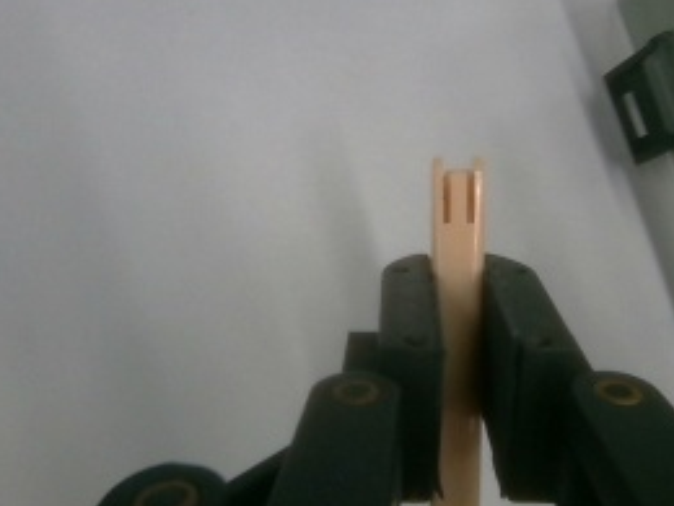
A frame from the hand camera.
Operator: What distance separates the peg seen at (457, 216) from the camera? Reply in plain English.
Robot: 83 mm, roughly.
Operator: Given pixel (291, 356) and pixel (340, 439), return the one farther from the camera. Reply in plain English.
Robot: Pixel (291, 356) is the more distant one.
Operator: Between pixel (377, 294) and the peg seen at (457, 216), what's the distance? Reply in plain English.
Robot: Close to 74 mm.
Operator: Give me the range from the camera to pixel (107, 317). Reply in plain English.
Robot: 158 mm.
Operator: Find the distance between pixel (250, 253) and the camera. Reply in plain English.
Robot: Approximately 158 mm.
